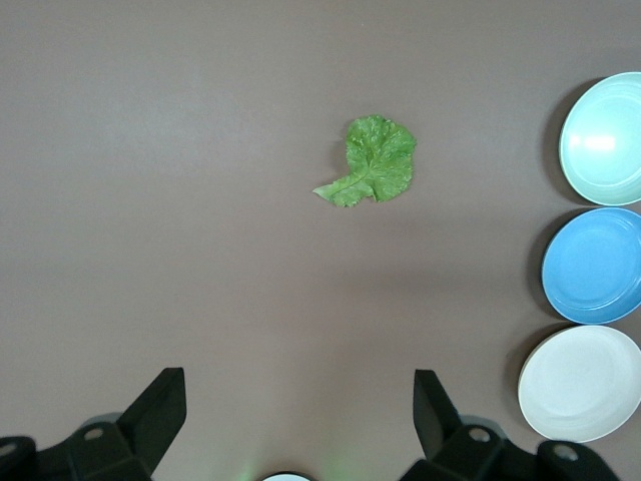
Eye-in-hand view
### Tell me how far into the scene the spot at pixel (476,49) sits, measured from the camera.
~22.8 in

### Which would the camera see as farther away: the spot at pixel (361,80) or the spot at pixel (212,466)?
The spot at pixel (212,466)

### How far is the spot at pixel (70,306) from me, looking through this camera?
~25.0 in

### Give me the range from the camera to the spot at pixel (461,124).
~23.7 in

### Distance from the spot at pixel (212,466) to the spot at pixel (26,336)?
~15.4 in

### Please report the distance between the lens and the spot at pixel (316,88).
~22.9 in

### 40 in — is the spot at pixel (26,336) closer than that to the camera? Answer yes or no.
Yes

